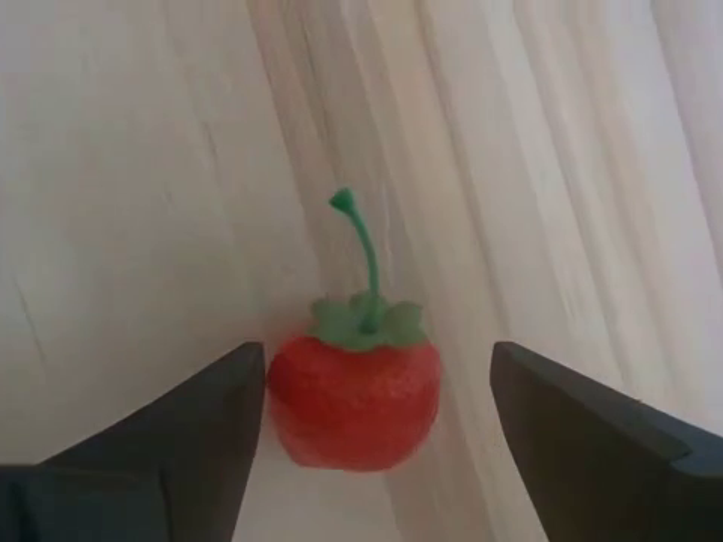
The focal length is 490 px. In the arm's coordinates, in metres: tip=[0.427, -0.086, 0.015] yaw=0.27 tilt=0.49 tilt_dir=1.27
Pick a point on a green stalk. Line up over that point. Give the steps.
Green stalk: at (341, 202)
Where the gripper would land: (376, 352)
Error right in the picture ≈ -0.004 m
Error up in the picture ≈ 0.038 m
Picture right, in the arm's axes = (cos(yaw), sin(yaw)) = (cos(0.27), sin(0.27)) = (0.964, 0.267)
Picture up, in the arm's axes = (-sin(yaw), cos(yaw)) = (-0.267, 0.964)
Move = error right × picture right + error up × picture up = -0.004 × (0.964, 0.267) + 0.038 × (-0.267, 0.964) = (-0.014, 0.036) m
Target = tip + move = (0.427, -0.086) + (-0.014, 0.036) = (0.413, -0.050) m
Distance to move = √((-0.014)² + 0.036²) = 0.039 m
Lined up before moving (within 0.02 m)? 0.039 ≥ 0.02, so no
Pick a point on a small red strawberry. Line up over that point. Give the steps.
Small red strawberry: at (354, 374)
Where the gripper would land: (376, 352)
Error right in the picture ≈ -0.006 m
Error up in the picture ≈ -0.004 m
Picture right, in the arm's axes = (cos(yaw), sin(yaw)) = (cos(0.27), sin(0.27)) = (0.964, 0.267)
Picture up, in the arm's axes = (-sin(yaw), cos(yaw)) = (-0.267, 0.964)
Move = error right × picture right + error up × picture up = -0.006 × (0.964, 0.267) + (-0.004) × (-0.267, 0.964) = (-0.005, -0.005) m
Target = tip + move = (0.427, -0.086) + (-0.005, -0.005) = (0.422, -0.091) m
Distance to move = √((-0.005)² + (-0.005)²) = 0.007 m
Lined up before moving (within 0.02 m)? 0.007 < 0.02, so yes
